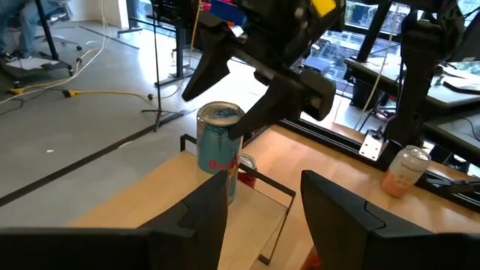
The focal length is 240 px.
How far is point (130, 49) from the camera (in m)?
3.822
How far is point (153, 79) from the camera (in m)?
3.015
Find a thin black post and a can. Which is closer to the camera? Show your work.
Thin black post: pixel (373, 30), depth ≈ 102.5 cm
Can: pixel (220, 113), depth ≈ 26.7 cm
Depths: 26.7 < 102.5
Closer to the camera: can
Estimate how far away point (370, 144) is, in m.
0.760
